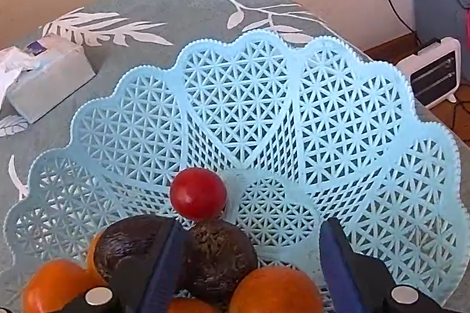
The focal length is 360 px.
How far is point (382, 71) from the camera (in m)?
0.15
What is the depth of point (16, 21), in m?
0.91
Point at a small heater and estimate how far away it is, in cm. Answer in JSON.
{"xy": [433, 71], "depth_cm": 111.1}
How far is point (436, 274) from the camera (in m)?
0.10
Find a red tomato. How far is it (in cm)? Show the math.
Pixel: (198, 193)
Opposite edges: (169, 194), (226, 194)
Size in the image = 226 − 169 = 57 px
Real size ≈ 2.9 cm
Distance from the camera = focal length × real size / size in the image = 360 × 2.9 / 57 = 18.3 cm
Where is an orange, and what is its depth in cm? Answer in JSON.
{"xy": [276, 310], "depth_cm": 11.6}
